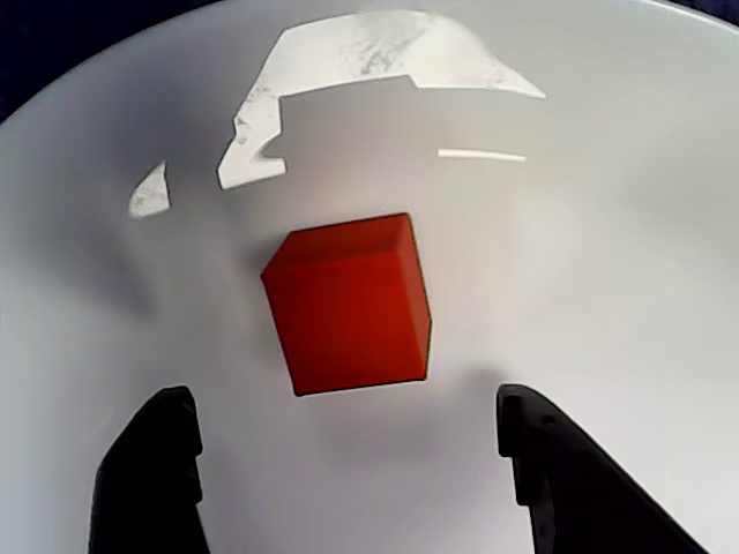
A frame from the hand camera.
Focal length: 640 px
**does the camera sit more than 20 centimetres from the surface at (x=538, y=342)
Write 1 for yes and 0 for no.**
0

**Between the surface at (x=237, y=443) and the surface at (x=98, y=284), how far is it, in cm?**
4.3 centimetres

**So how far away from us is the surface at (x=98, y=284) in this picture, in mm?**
111 millimetres

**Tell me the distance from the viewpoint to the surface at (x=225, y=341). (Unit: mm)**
111 millimetres

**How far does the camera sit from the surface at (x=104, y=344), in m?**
0.115 metres

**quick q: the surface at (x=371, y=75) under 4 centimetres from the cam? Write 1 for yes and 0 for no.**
0

